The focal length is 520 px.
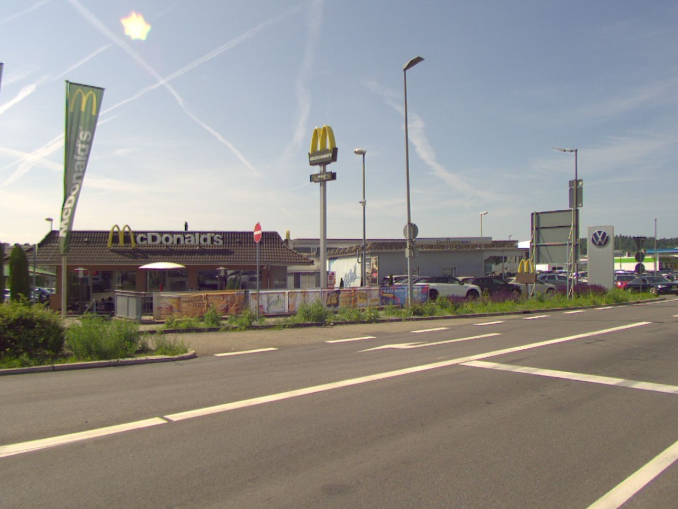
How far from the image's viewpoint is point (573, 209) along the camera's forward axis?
2536 cm

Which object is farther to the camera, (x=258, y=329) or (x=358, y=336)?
(x=258, y=329)

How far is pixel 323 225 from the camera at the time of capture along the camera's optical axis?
1752 inches

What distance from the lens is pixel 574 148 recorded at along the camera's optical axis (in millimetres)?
31277

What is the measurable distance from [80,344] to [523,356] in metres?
7.78

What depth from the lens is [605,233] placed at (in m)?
36.5

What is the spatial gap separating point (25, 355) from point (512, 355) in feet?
27.8

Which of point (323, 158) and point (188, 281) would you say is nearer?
point (188, 281)

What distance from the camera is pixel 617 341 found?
38.1ft

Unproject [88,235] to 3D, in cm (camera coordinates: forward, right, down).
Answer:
(2767, -1390, -100)

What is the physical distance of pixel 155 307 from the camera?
59.4ft

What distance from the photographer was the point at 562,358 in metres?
9.28

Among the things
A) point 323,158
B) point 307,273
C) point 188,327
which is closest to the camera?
point 188,327

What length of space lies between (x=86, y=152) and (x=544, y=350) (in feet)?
58.1

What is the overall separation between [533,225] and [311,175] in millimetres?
22923

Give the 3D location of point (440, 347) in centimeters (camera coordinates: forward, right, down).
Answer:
(1039, 196, 177)

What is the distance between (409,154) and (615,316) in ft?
27.8

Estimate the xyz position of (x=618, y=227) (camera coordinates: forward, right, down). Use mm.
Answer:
(30381, 15412, -1444)

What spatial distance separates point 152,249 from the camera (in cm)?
2771

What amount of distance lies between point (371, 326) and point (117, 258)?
17.1m

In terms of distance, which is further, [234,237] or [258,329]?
[234,237]

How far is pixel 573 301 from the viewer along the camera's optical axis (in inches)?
874

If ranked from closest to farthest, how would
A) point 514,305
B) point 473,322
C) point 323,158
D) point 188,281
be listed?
point 473,322
point 514,305
point 188,281
point 323,158
